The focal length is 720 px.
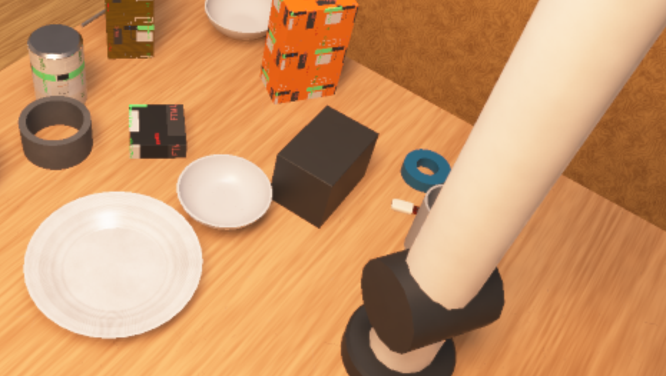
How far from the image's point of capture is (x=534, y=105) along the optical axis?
1.661ft

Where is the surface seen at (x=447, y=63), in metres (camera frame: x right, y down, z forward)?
(0.217, -0.241, 1.424)

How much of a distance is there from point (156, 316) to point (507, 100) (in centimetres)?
47.2

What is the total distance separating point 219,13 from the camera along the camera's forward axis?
119.7 centimetres

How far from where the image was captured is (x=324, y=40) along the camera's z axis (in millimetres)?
1029

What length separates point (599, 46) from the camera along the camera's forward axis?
0.460 m

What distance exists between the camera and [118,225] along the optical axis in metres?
0.882

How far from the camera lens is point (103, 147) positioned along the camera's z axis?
0.966 metres

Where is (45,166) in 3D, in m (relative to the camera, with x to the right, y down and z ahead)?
(-0.385, -0.029, 0.918)

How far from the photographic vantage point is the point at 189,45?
1143 millimetres

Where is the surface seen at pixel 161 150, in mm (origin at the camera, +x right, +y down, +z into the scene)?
(-236, -51, 961)

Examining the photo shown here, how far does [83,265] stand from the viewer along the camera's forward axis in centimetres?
83.5

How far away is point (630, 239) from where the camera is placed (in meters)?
1.050
